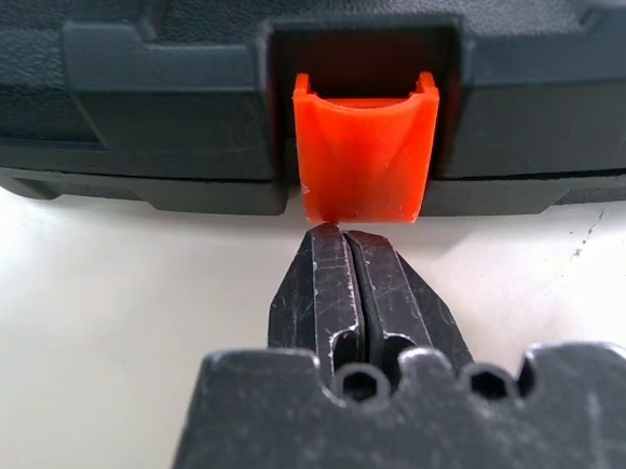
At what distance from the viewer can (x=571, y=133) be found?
8.1cm

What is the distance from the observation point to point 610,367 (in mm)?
51

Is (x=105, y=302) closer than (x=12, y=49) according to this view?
No

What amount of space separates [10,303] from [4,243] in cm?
2.2

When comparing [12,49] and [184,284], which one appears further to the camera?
[184,284]

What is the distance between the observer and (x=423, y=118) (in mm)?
77

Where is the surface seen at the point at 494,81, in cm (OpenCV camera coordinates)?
(3.1, -2.6, 7.2)

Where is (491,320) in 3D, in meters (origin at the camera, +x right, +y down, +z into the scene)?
(0.045, 0.022, 0.108)

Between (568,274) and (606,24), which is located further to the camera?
(568,274)

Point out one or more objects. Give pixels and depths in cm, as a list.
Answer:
- orange latch [367,149]: 8.2 cm

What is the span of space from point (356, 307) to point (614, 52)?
0.060 metres

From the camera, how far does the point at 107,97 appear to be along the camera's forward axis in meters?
0.079

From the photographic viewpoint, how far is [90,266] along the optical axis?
130mm

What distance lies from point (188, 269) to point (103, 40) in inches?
2.65

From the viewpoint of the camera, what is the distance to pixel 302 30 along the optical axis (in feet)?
0.245

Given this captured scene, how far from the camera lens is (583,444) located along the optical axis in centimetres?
4.3

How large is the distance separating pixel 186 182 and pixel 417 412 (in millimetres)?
77

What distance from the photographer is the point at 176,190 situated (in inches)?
4.28
